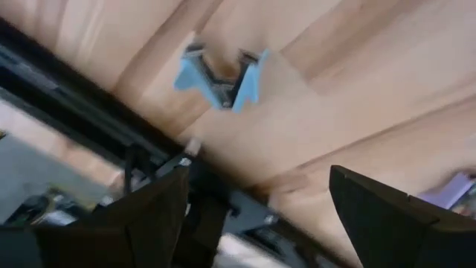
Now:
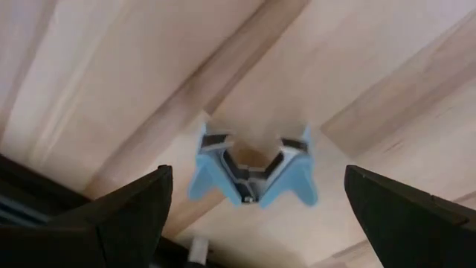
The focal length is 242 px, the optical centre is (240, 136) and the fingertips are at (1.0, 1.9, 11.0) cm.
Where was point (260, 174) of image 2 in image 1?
[231, 82]
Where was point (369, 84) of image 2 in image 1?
[317, 15]
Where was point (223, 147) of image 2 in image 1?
[200, 52]
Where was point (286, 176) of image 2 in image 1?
[244, 82]
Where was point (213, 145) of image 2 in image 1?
[192, 51]
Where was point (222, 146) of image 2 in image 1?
[199, 52]
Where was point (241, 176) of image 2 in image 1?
[217, 82]
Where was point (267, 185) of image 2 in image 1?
[235, 91]
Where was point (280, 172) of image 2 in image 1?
[241, 79]
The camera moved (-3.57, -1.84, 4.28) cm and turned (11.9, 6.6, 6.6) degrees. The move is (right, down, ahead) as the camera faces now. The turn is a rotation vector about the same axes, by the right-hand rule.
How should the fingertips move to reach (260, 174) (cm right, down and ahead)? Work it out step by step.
Match in image 1: (231, 82)
Lens distortion: small
Without the rotation = (231, 82) rotated by (-11.9, -6.6, -6.6) degrees = (200, 136)
Disparity in x = 200 - 260 = -60 px
Pixels from centre = 200 - 240 = -40 px
Depth = (focal length · move right - pixels from centre · move ahead) / disparity = (242 · (-3.57) - (-40) · 4.28) / (-60) = (-863.94 - (-171.2)) / (-60) = -692.74 / (-60) = 11.5 cm
Right of the camera = (x - centre x) · depth / focal length = (260 - 240) · 11.5 / 242 = 1.0 cm
Down from the camera = (y - centre y) · depth / focal length = (174 - 136) · 11.5 / 242 = 1.8 cm
From the fingertips = (right, down, depth) - fingertips = (1.0, 1.8, 11.5) - (1.0, 1.9, 11.0) = (0.0, -0.1, 0.5) cm
Is that point where the fingertips would close? maybe
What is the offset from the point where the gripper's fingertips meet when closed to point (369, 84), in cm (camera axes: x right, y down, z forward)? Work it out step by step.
Match in image 1: (317, 15)
Lens distortion: small
Without the rotation = (317, 15) rotated by (-11.9, -6.6, -6.6) degrees = (272, 69)
Disparity in x = 272 - 369 = -97 px
Pixels from centre = 272 - 240 = 32 px
Depth = (focal length · move right - pixels from centre · move ahead) / disparity = (242 · (-3.57) - 32 · 4.28) / (-97) = (-863.94 - 136.96) / (-97) = -1000.9 / (-97) = 10.3 cm
Right of the camera = (x - centre x) · depth / focal length = (369 - 240) · 10.3 / 242 = 5.5 cm
Down from the camera = (y - centre y) · depth / focal length = (84 - 136) · 10.3 / 242 = -2.2 cm
From the fingertips = (right, down, depth) - fingertips = (5.5, -2.2, 10.3) - (1.0, 1.9, 11.0) = (4.5, -4.1, -0.7) cm
Is that point where the fingertips would close? no
